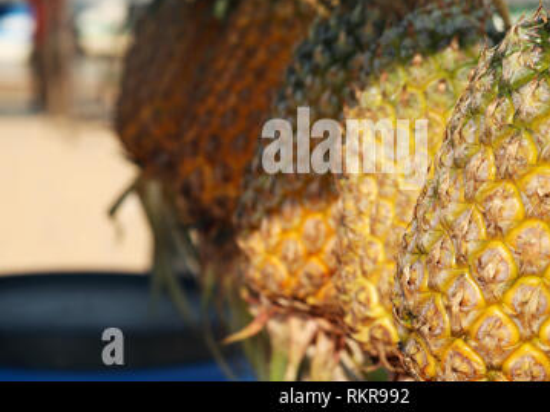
What's the camera depth reading for the ripe pineapple at column 304, row 198? Answer in centimetres.
76.2
